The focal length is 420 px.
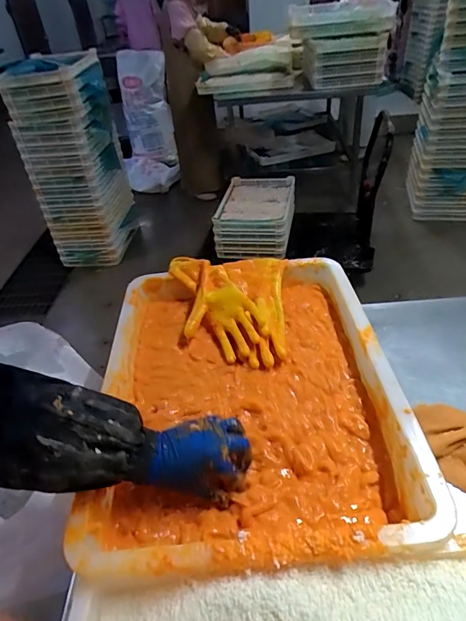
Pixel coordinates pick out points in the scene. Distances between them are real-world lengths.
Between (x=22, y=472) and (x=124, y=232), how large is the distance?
182.5 centimetres

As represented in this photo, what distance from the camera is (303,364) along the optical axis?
0.640 meters

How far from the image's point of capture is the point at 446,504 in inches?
16.39

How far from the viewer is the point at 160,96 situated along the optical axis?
2259mm

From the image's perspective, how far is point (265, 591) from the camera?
1.243 ft

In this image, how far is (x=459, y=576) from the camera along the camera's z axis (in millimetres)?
390

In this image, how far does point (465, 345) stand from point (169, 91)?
207.4 cm

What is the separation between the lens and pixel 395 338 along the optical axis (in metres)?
0.831

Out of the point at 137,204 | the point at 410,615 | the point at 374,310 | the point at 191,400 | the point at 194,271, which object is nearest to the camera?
the point at 410,615

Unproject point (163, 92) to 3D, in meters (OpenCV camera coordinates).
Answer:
(-0.376, -1.180, 2.257)

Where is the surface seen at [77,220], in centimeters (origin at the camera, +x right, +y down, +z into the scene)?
(-75.3, -43.5, 202.2)

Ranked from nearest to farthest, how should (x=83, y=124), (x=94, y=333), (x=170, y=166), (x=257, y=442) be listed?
(x=257, y=442) < (x=83, y=124) < (x=94, y=333) < (x=170, y=166)

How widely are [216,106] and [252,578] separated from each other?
2382mm

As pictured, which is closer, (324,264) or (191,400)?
(191,400)

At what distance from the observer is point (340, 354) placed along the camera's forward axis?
0.652 m

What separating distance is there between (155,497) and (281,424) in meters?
0.182

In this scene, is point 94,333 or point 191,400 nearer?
point 191,400

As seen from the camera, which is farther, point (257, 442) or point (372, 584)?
point (257, 442)

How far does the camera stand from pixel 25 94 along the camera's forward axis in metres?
1.399

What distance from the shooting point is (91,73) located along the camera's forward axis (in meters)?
1.556

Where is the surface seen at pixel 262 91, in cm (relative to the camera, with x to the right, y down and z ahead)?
(15.5, -116.8, 222.0)

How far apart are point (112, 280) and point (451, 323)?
1734 mm

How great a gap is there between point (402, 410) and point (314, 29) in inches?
99.34
